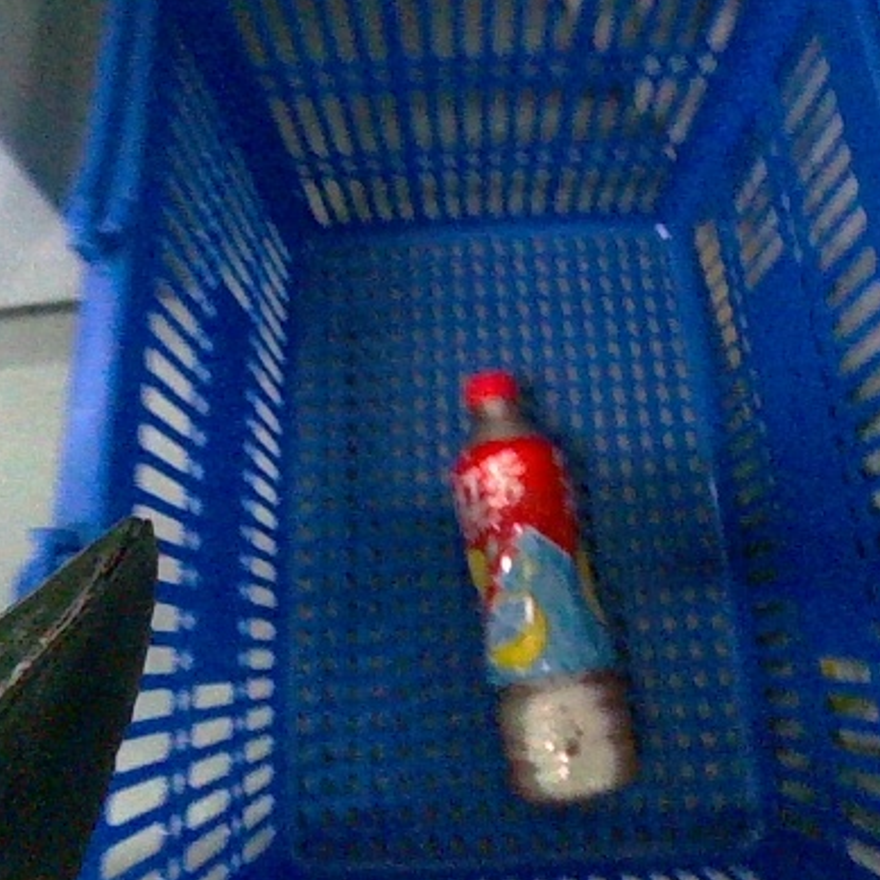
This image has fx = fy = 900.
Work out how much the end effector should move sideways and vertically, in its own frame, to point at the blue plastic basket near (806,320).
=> The sideways and vertical offset from the gripper's axis to the blue plastic basket near (806,320) is 6.3 in right and 5.0 in down.
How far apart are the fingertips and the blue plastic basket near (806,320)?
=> The gap between the jaw tips and the blue plastic basket near (806,320) is about 14.0 in.
